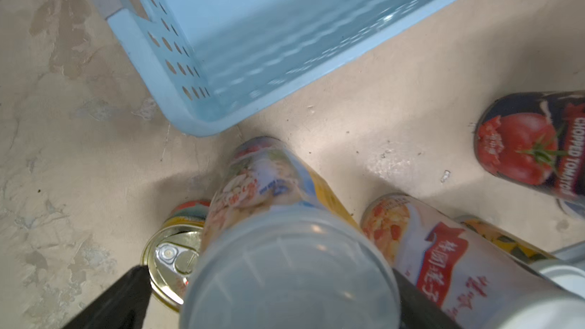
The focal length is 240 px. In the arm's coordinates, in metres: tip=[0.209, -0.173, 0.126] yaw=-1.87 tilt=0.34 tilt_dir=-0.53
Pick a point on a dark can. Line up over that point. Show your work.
Dark can: pixel (545, 140)
Spot straight below the gripper: (255, 187)
Offset right in the image ≈ 0.204 m
Offset up in the image ≈ 0.042 m
Image right, in the arm's axes = (cos(yaw), sin(yaw)) = (cos(-1.87), sin(-1.87)) = (-0.295, -0.956)
Image up, in the arm's axes = (-sin(yaw), cos(yaw)) = (0.956, -0.295)
Move = offset right × image right + offset up × image up = 0.204 × (-0.295, -0.956) + 0.042 × (0.956, -0.295) = (-0.020, -0.207) m
Goal = tip + move = (0.209, -0.173) + (-0.020, -0.207) = (0.189, -0.380) m
Distance to move = √((-0.020)² + (-0.207)²) = 0.208 m
Lined up already (within 0.02 m)? 0.208 ≥ 0.02, so no
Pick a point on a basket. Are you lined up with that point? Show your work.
Basket: pixel (263, 11)
Spot straight below the gripper: (255, 187)
Offset right in the image ≈ 0.007 m
Offset up in the image ≈ 0.131 m
Image right, in the arm's axes = (cos(yaw), sin(yaw)) = (cos(-1.87), sin(-1.87)) = (-0.295, -0.956)
Image up, in the arm's axes = (-sin(yaw), cos(yaw)) = (0.956, -0.295)
Move = offset right × image right + offset up × image up = 0.007 × (-0.295, -0.956) + 0.131 × (0.956, -0.295) = (0.123, -0.045) m
Goal = tip + move = (0.209, -0.173) + (0.123, -0.045) = (0.332, -0.218) m
Distance to move = √(0.123² + (-0.045)²) = 0.131 m
Lined up (within 0.02 m)? 0.131 ≥ 0.02, so no
